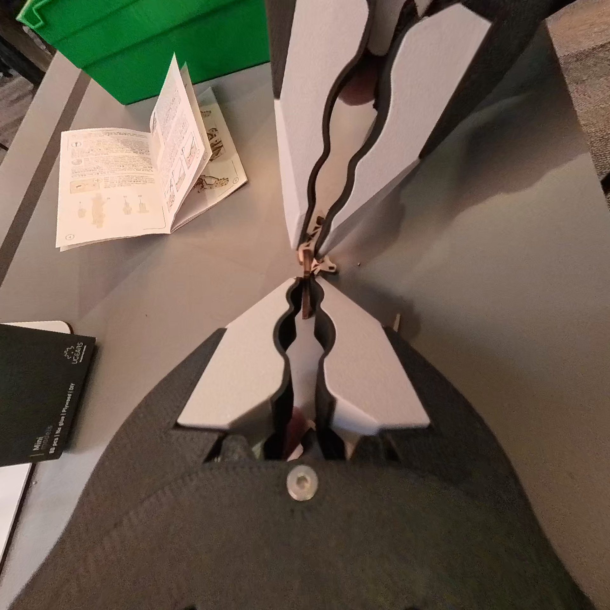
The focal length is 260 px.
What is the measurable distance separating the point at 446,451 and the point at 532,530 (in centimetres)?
1.7

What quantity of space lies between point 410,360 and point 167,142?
0.958ft

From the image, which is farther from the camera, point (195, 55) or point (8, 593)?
point (195, 55)

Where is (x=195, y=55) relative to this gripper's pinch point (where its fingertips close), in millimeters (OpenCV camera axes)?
(-116, -248, 119)

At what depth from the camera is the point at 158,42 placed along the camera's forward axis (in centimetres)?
26.2

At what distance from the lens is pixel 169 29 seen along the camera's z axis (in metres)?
0.249

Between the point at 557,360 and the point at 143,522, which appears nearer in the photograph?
the point at 143,522

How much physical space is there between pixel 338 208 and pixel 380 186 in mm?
20

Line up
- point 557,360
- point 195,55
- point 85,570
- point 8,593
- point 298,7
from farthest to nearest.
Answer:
point 195,55 > point 8,593 > point 557,360 > point 298,7 > point 85,570

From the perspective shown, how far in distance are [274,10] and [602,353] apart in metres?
0.188

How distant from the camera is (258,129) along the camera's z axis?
0.789 feet

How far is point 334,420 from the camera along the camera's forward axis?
0.233 ft

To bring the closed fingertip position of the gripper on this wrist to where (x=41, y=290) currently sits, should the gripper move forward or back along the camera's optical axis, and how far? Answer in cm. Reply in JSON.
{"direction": "forward", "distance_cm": 13.6}

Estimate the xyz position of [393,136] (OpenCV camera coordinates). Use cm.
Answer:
(3.5, -6.6, 10.1)

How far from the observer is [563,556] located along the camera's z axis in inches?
3.93

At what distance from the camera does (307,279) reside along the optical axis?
13.2 centimetres

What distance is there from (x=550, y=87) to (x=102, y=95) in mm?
549

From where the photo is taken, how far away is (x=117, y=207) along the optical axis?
9.33 inches

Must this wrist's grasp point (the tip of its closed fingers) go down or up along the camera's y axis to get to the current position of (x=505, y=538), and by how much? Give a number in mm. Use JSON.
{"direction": "down", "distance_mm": 55}

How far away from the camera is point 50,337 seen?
0.645 ft

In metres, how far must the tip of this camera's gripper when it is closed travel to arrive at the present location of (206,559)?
0.125

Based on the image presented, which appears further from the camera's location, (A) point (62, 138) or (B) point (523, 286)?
(A) point (62, 138)

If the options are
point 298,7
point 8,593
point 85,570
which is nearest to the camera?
point 85,570

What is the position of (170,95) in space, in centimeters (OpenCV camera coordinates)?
(-13.1, -20.3, 24.9)

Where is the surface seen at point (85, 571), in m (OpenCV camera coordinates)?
(-0.034, 0.041, 0.039)

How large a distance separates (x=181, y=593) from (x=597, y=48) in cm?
155.3

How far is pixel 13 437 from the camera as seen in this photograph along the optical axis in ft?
0.575
